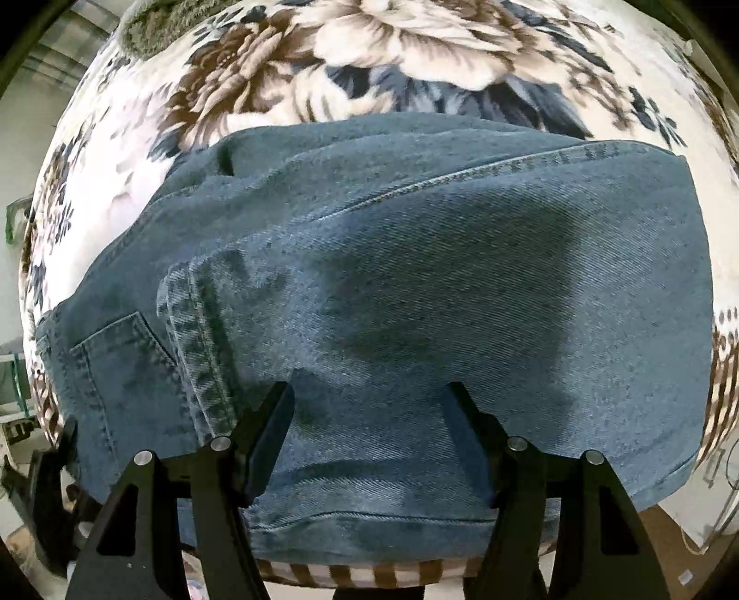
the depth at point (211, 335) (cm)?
14.2 cm
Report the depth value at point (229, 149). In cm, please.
16.2 cm
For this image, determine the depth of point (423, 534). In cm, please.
14.4 cm
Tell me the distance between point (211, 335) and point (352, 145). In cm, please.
13.5 cm
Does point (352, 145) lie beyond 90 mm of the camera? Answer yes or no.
yes
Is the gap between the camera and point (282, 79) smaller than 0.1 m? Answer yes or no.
no
